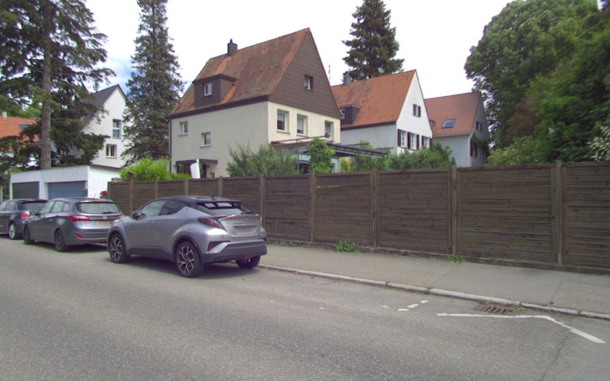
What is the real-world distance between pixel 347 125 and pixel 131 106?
18.5 m

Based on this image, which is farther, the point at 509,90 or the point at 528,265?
the point at 509,90

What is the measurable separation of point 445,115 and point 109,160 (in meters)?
35.6

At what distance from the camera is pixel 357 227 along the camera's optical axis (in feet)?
35.4

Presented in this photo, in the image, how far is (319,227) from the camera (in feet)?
37.7

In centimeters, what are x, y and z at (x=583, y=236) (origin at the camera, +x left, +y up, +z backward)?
(-491, -79, -801)

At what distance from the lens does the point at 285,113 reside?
83.7ft

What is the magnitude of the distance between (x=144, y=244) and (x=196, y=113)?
65.8ft

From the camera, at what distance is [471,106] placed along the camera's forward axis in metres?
47.3

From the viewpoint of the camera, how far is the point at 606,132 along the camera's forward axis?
8370 millimetres

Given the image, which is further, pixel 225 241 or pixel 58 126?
pixel 58 126

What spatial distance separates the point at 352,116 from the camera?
122 ft

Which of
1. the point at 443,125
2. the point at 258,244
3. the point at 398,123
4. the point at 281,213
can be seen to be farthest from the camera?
the point at 443,125

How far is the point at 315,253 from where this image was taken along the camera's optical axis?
10.8 m

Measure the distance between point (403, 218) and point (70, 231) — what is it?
338 inches

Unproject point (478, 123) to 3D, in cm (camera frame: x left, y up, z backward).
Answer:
(-1878, 713, -4832)

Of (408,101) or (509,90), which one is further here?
(509,90)

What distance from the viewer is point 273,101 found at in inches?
956

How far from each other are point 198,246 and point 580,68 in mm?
9041

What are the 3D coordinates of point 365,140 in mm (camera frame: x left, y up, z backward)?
(-4974, 4066, -36109)

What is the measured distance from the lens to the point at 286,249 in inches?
461

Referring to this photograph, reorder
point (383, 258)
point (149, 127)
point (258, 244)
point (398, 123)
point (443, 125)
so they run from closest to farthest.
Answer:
1. point (258, 244)
2. point (383, 258)
3. point (149, 127)
4. point (398, 123)
5. point (443, 125)

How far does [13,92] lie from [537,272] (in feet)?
125
